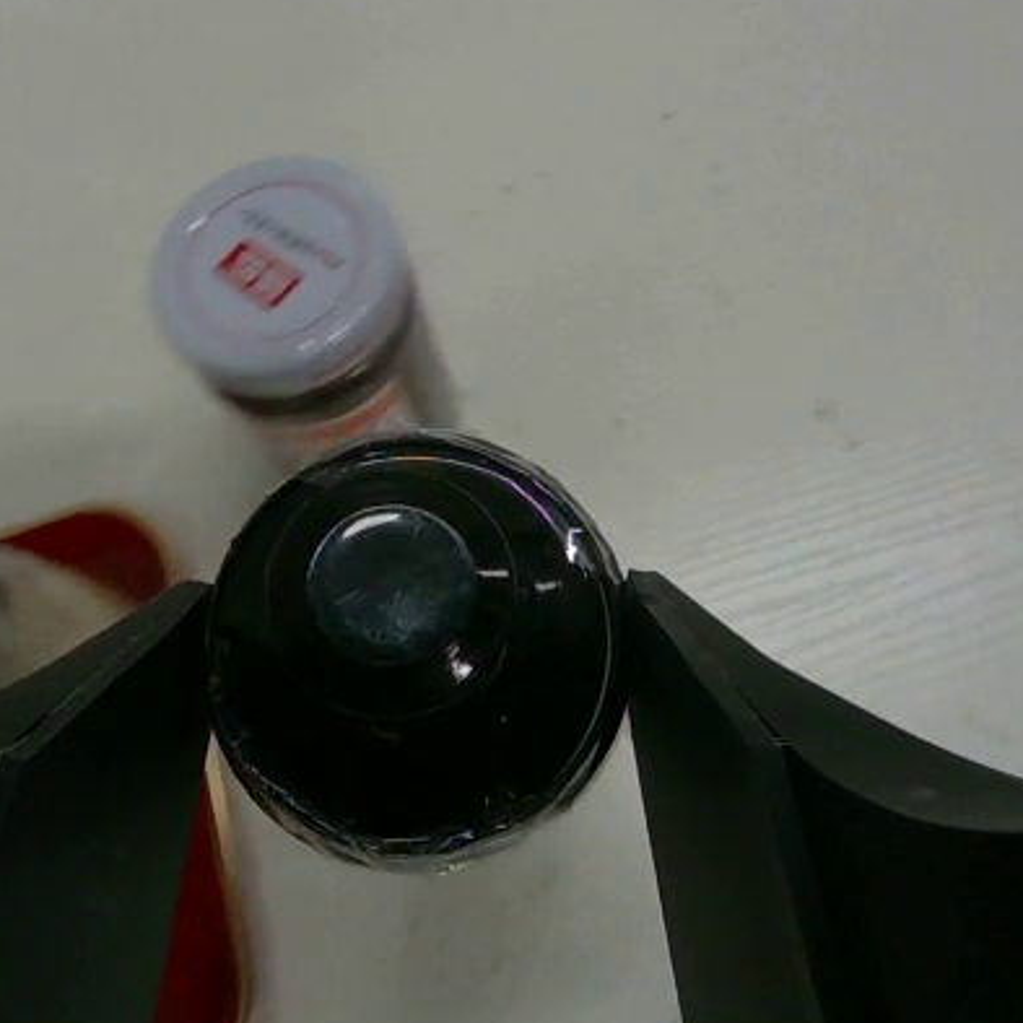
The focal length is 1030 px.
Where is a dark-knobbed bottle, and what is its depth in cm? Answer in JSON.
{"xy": [411, 707], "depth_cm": 12.5}
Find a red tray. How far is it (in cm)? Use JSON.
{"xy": [94, 551], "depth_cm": 31.6}
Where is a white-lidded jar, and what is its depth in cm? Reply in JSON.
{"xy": [281, 279], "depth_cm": 23.9}
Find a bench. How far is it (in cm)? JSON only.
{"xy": [865, 227], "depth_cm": 32.7}
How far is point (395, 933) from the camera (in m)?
0.272
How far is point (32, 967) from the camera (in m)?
0.083
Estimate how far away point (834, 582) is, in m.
0.288
